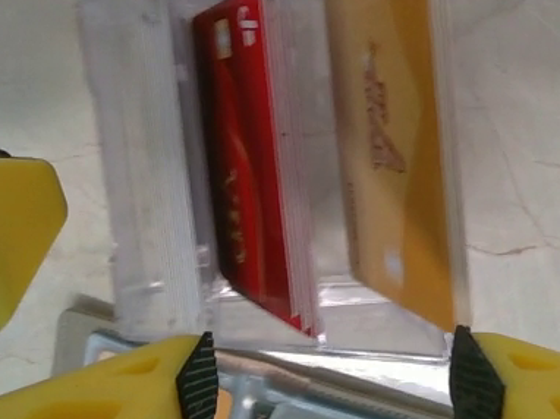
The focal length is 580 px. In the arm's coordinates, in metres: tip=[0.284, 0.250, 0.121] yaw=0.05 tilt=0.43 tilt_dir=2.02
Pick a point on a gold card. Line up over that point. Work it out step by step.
Gold card: at (400, 211)
Going straight down, the gripper lands at: (373, 266)
Error right in the picture ≈ 0.008 m
Error up in the picture ≈ 0.017 m
Picture right, in the arm's axes = (cos(yaw), sin(yaw)) = (cos(0.05), sin(0.05)) = (0.999, 0.050)
Picture up, in the arm's axes = (-sin(yaw), cos(yaw)) = (-0.050, 0.999)
Move = error right × picture right + error up × picture up = 0.008 × (0.999, 0.050) + 0.017 × (-0.050, 0.999) = (0.007, 0.017) m
Goal = tip + move = (0.284, 0.250) + (0.007, 0.017) = (0.291, 0.267) m
Distance to move = √(0.007² + 0.017²) = 0.018 m
Lined up before moving (within 0.02 m)? 0.018 < 0.02, so yes
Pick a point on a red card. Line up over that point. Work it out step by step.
Red card: at (232, 34)
Going straight down, the gripper lands at: (373, 266)
Error right in the picture ≈ -0.038 m
Error up in the picture ≈ 0.062 m
Picture right, in the arm's axes = (cos(yaw), sin(yaw)) = (cos(0.05), sin(0.05)) = (0.999, 0.050)
Picture up, in the arm's axes = (-sin(yaw), cos(yaw)) = (-0.050, 0.999)
Move = error right × picture right + error up × picture up = -0.038 × (0.999, 0.050) + 0.062 × (-0.050, 0.999) = (-0.041, 0.060) m
Goal = tip + move = (0.284, 0.250) + (-0.041, 0.060) = (0.243, 0.310) m
Distance to move = √((-0.041)² + 0.060²) = 0.073 m
Lined up before moving (within 0.02 m)? 0.073 ≥ 0.02, so no
